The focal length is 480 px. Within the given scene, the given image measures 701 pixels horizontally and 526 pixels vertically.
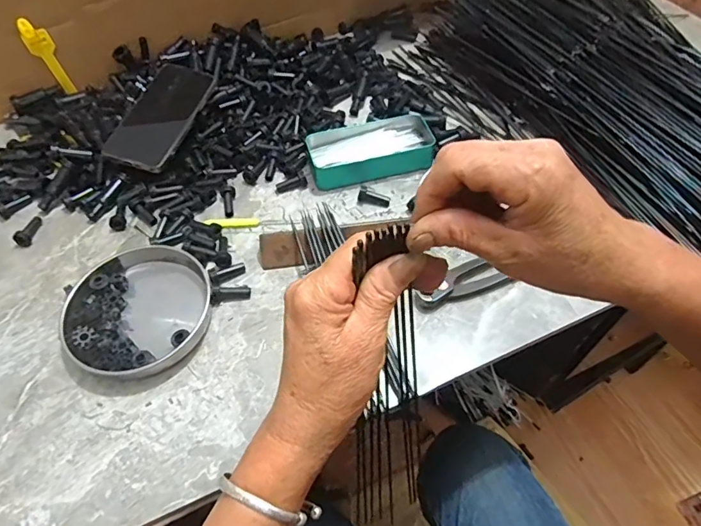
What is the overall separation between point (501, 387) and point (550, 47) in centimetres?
78.3

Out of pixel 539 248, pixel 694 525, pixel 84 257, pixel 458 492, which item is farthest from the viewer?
pixel 694 525

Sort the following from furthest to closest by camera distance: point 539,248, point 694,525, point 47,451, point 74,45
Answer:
point 694,525 → point 74,45 → point 47,451 → point 539,248

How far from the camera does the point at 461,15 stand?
2.321ft

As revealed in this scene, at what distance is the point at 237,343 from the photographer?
464 mm

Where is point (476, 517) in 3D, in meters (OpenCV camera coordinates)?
(0.148, 0.299, 0.564)

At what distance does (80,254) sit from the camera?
0.539 metres

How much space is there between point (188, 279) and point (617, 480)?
1142mm

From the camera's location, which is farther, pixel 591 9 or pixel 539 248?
pixel 591 9

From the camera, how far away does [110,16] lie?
658 millimetres

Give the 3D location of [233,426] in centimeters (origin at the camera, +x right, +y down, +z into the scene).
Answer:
(-10.2, 14.3, 41.8)

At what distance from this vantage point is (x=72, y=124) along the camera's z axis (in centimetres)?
63.4

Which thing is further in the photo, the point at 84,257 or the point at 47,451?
the point at 84,257

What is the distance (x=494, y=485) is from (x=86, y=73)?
78.8 cm

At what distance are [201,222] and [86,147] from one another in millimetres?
217

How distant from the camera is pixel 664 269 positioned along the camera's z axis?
9.75 inches

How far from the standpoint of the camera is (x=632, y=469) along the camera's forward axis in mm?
1159

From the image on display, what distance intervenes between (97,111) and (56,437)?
1.408ft

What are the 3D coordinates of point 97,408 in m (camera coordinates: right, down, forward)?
(-0.228, 0.132, 0.432)

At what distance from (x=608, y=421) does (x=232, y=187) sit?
1.132m

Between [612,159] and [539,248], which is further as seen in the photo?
[612,159]

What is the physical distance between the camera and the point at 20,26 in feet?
2.031

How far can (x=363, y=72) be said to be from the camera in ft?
2.293
